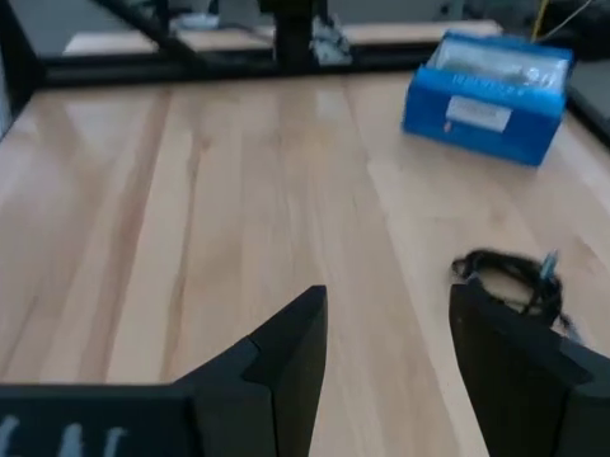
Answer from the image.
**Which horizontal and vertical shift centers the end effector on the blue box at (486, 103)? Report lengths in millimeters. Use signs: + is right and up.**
(+141, +29)

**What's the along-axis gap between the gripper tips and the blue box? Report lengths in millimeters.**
363

